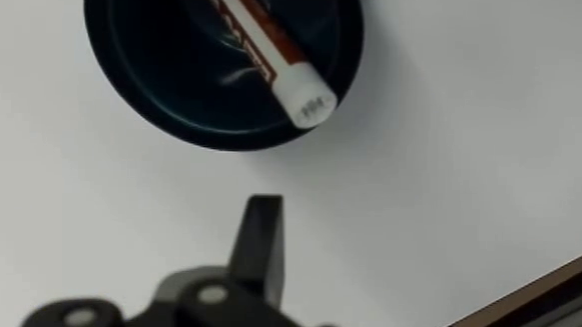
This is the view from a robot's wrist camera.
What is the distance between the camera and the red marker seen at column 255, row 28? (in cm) 28.2 centimeters
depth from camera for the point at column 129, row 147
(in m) 0.408 meters
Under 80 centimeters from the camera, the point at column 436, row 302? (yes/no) yes
